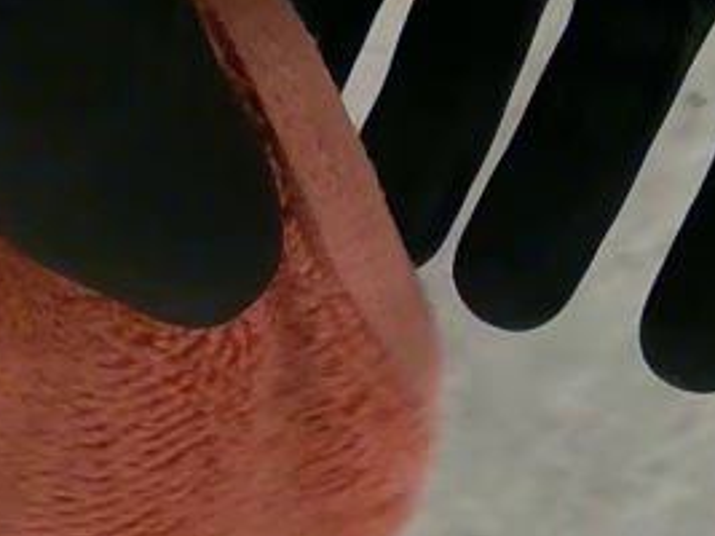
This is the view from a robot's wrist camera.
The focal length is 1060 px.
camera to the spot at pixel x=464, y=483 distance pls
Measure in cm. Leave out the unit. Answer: 59.8
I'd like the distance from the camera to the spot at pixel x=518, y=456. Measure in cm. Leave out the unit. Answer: 58.8
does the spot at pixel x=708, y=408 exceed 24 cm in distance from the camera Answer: Yes
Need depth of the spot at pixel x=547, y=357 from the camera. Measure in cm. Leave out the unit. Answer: 59.1
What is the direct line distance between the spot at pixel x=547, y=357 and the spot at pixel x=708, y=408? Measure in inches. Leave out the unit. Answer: 3.6
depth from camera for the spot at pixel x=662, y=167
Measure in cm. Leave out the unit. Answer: 58.3
